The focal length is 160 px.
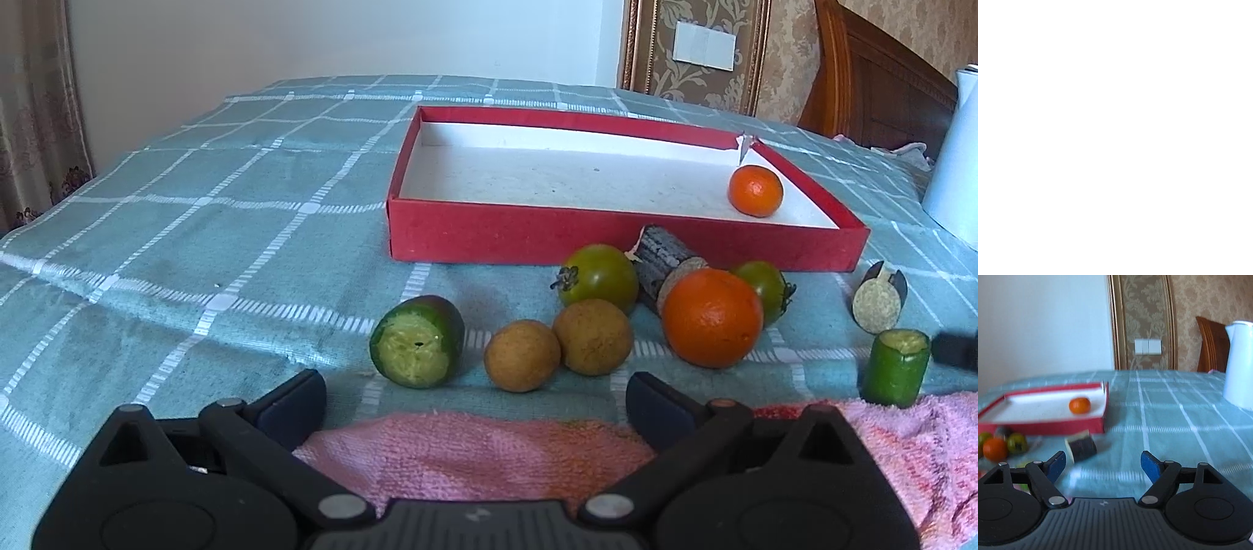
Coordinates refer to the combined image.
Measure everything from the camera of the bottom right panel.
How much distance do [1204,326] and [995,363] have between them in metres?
1.450

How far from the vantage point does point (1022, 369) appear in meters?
0.862

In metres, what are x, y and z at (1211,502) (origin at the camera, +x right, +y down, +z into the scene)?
(0.040, 0.036, 0.048)

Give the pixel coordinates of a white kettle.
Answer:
[1246,366]

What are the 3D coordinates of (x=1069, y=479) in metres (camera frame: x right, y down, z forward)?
(-0.054, 0.079, 0.169)

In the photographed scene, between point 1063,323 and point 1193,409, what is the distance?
0.859 meters

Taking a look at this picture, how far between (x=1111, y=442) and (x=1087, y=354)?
0.804 m

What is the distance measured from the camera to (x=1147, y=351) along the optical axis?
88.9cm

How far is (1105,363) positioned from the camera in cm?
95.6

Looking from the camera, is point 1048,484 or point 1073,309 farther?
point 1073,309

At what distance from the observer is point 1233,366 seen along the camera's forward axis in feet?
1.055

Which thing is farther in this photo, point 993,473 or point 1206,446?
point 1206,446

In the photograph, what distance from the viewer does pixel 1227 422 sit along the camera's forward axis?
0.857ft

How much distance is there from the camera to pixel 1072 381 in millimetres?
567

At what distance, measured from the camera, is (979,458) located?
0.184m

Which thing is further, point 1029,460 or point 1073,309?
point 1073,309

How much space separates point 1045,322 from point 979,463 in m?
0.894

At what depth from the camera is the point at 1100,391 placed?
0.401 meters
